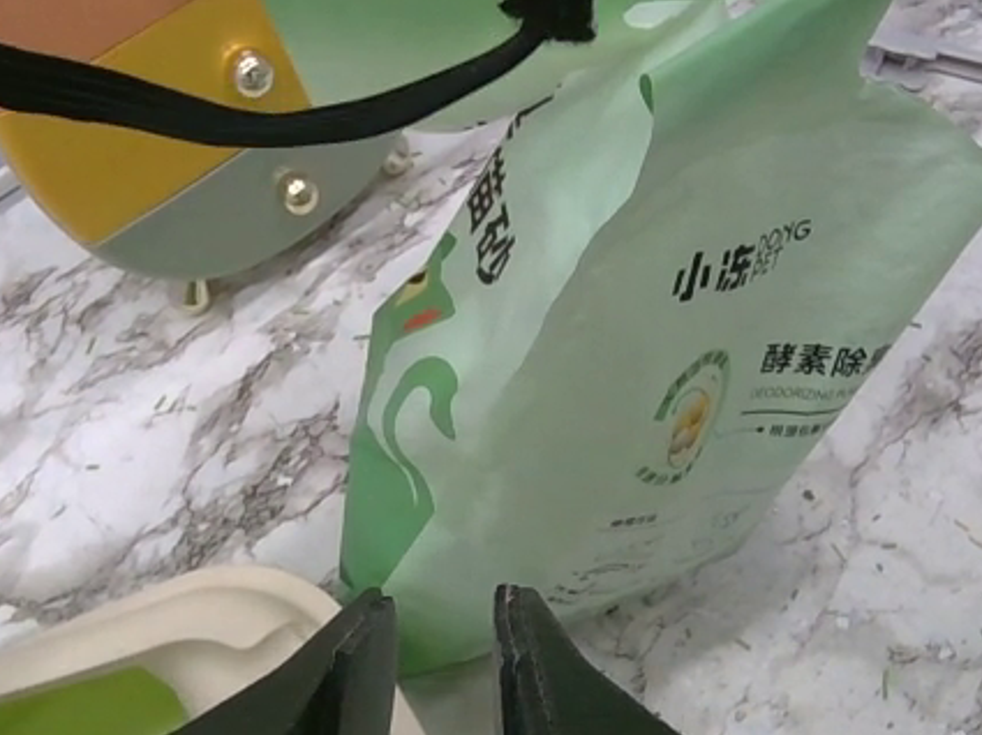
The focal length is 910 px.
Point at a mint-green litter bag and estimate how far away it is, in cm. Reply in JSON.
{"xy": [701, 239], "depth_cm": 23.5}
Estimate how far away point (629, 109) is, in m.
0.28
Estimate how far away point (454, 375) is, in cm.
30.2
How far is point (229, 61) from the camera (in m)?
0.43
